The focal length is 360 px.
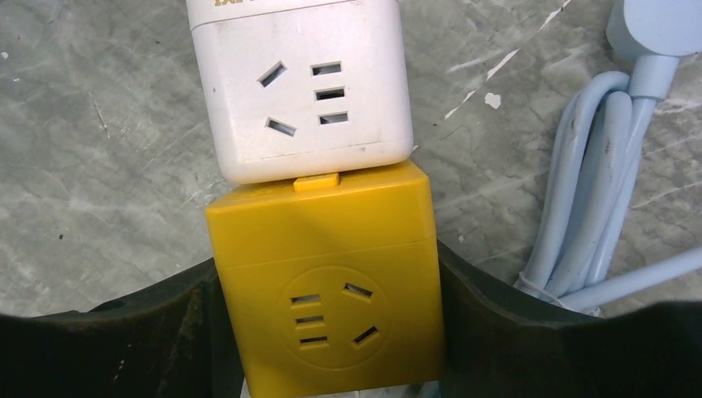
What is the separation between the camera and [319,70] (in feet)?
0.311

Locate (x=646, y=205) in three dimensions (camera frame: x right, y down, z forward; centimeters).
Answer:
(12.6, 0.3, 15.5)

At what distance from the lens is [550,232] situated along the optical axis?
0.433ft

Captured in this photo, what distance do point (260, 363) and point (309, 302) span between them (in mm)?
23

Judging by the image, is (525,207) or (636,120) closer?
(636,120)

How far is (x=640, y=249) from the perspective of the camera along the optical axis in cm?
15.7

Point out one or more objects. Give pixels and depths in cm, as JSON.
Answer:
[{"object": "white cube socket", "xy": [306, 91], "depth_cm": 9.4}, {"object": "yellow cube plug", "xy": [327, 274], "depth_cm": 9.4}]

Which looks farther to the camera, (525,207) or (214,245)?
(525,207)

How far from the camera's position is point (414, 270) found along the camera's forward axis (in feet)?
0.311

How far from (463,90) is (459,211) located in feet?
0.168

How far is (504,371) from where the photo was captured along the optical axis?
65mm

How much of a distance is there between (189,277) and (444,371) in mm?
76

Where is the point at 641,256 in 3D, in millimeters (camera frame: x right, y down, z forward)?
(126, 26, 157)

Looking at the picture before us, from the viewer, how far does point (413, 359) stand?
99 millimetres

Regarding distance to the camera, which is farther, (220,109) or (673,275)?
(673,275)

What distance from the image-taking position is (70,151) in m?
0.155

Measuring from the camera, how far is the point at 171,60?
0.498 feet

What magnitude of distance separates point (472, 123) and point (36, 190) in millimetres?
193
